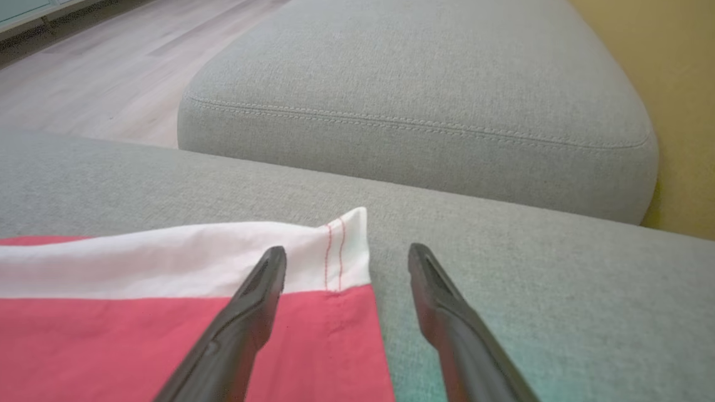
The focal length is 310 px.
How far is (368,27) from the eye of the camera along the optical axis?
0.418 metres

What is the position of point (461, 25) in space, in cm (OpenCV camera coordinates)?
(12.8, -21.8, 40.8)

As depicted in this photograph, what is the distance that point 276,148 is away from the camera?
0.323 meters

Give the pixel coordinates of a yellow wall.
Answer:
(693, 74)

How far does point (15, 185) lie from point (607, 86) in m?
0.512

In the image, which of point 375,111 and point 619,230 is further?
point 375,111

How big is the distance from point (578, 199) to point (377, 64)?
0.236 meters

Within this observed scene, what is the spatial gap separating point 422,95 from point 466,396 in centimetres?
28.7

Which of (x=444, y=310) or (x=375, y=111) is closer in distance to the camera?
(x=444, y=310)

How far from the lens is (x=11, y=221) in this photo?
0.167m

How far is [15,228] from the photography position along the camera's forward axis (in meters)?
0.162

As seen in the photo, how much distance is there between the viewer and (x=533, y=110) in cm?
29.1

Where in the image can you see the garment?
[130, 349]

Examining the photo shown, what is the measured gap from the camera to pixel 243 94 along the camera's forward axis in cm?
31.0

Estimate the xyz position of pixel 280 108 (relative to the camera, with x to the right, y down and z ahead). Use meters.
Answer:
(-0.075, -0.090, 0.305)

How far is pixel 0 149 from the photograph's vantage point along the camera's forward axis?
23.3 cm

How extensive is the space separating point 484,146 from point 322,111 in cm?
15.1

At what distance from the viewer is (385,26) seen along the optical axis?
0.417 meters

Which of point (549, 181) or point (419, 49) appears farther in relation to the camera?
point (419, 49)
